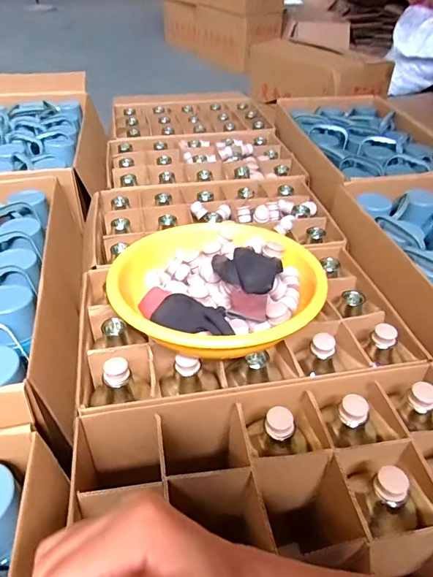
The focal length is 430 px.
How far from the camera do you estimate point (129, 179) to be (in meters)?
1.236

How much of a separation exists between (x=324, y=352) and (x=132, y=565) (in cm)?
59.3

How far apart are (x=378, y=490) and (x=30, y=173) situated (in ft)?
3.461

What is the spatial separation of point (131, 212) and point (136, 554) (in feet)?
3.182

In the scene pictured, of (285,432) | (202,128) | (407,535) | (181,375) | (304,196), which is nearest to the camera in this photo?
(407,535)

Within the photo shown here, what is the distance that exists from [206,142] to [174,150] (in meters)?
0.131

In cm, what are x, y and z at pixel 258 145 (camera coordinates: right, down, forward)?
(14.1, -47.8, 142.3)

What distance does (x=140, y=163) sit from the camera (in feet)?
4.312

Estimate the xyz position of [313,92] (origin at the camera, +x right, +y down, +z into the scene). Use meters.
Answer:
(0.466, -0.944, 2.044)

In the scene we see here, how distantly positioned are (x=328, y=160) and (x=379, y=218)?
1.086 feet

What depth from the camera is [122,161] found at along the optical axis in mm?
1311

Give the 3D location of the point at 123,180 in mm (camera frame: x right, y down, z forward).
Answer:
(-269, -312, 1229)

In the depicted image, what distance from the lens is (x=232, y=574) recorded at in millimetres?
191

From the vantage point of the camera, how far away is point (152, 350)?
76.0 cm

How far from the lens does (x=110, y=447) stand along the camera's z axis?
2.160 feet

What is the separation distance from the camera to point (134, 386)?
0.707m

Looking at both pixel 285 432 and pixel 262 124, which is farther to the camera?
pixel 262 124

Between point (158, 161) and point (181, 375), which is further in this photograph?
point (158, 161)

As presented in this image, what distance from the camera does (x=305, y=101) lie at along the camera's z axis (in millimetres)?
1557

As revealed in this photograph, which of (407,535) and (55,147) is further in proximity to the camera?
(55,147)

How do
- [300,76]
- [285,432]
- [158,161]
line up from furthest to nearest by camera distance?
[300,76]
[158,161]
[285,432]

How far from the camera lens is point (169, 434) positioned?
683 mm

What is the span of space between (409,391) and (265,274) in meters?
0.293
